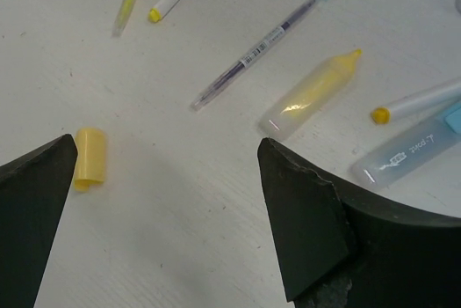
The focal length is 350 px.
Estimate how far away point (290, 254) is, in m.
0.110
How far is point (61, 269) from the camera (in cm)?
23.7
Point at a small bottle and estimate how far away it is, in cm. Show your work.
Location: (333, 74)
Opposite edges: (303, 80), (324, 104)
Span in the image = sqrt((324 - 303)**2 + (104 - 80)**2) = 32 px
True span ~ 2.6 cm
Distance from the camera = focal length * true span / span in the image = 350 * 2.6 / 32 = 28.4 cm
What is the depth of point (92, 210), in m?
0.251
